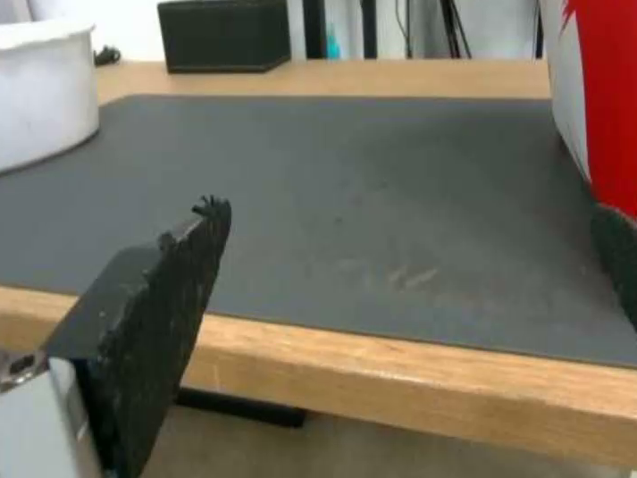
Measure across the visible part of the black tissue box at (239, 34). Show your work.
Real span ≈ 22.7 cm
Edges: (162, 39), (288, 31)
Apparent span = √((288 - 162)² + (39 - 31)²) = 126 px
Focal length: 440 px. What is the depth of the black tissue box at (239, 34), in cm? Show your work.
Depth = focal length × real span / apparent span = 440 × 22.7 / 126 = 79.3 cm
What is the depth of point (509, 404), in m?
0.205
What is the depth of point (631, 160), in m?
0.225
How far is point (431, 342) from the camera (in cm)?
22.6
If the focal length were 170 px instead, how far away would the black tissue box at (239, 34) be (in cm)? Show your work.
Depth = focal length × real span / apparent span = 170 × 22.7 / 126 = 30.6 cm
